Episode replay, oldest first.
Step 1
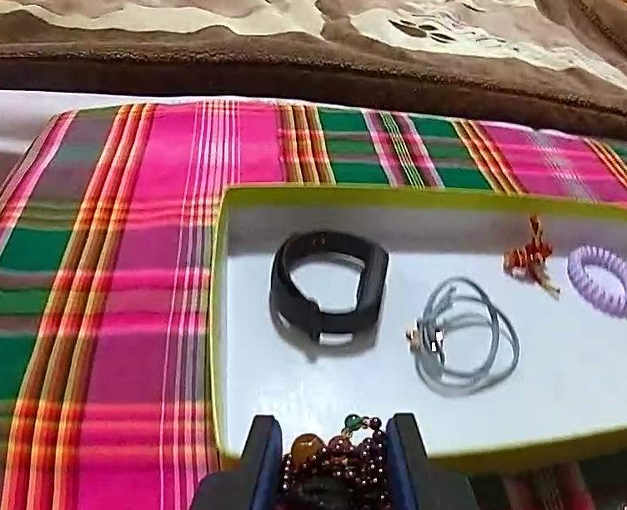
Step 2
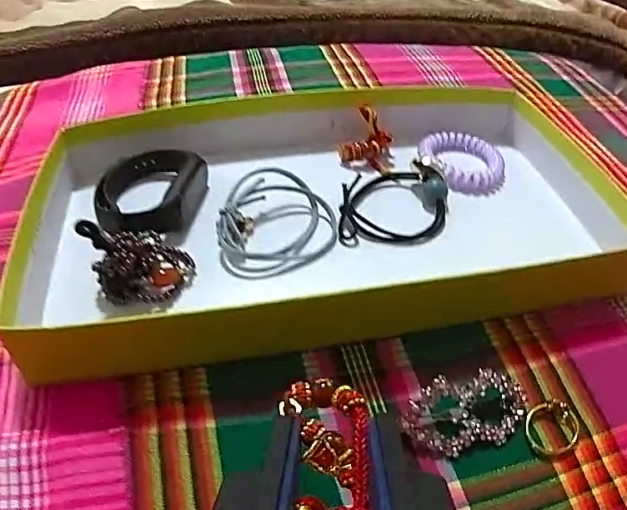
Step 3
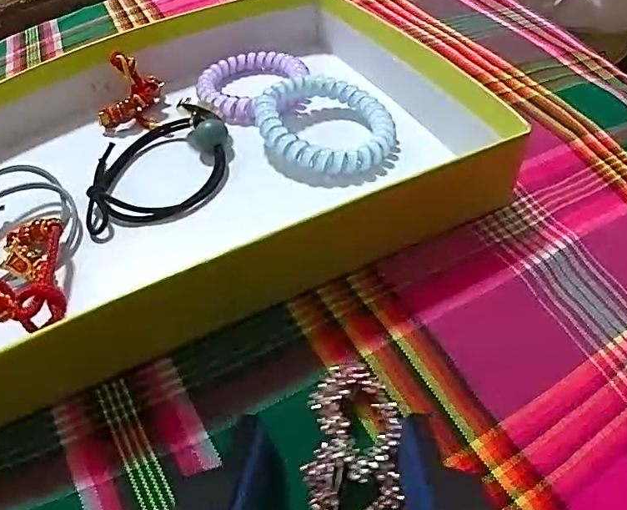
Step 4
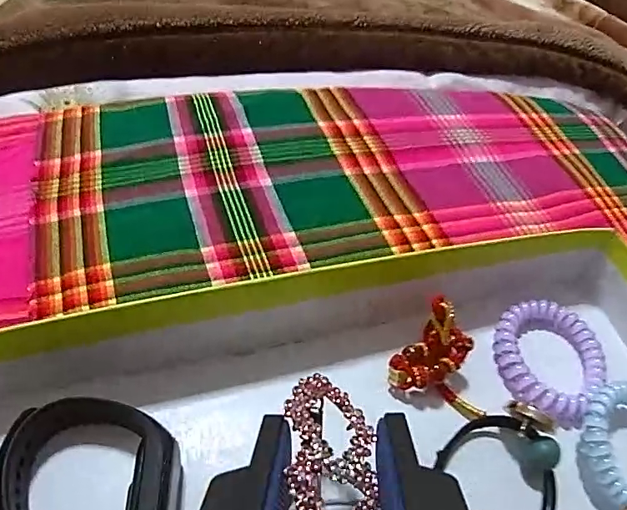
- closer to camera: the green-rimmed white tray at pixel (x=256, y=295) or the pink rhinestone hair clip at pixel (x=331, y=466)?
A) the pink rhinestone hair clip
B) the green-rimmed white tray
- A
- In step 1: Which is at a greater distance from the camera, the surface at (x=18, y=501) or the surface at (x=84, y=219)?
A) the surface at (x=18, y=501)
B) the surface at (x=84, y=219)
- B
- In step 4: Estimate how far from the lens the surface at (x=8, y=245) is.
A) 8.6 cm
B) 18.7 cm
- B
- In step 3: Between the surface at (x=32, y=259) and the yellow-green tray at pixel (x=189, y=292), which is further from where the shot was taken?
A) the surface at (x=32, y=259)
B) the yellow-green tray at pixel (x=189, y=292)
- A
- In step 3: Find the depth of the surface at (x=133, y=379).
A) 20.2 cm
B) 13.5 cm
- B
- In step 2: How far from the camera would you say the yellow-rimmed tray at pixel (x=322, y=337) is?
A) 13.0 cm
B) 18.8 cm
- B
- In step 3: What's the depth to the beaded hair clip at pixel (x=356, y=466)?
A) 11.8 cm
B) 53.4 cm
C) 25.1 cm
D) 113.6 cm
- A
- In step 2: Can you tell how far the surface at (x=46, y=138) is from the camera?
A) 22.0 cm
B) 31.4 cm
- B
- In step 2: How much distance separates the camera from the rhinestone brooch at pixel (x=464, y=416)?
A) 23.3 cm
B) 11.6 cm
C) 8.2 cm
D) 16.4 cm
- D
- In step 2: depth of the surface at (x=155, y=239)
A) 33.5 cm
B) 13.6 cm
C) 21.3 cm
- C
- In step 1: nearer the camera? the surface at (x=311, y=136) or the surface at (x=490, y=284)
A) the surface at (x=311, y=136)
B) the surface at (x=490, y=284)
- B
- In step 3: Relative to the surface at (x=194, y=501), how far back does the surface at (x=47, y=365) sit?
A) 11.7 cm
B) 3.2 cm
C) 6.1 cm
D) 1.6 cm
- B
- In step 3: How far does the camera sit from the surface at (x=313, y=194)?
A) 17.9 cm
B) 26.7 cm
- A
